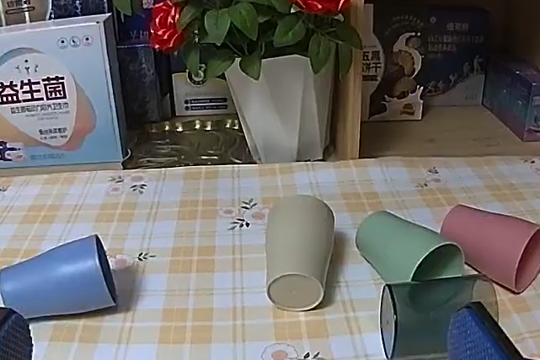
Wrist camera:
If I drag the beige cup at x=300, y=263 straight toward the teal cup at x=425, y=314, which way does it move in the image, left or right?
right

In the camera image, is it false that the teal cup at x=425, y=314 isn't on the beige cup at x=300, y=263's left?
no

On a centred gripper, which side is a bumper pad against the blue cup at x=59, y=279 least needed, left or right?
right

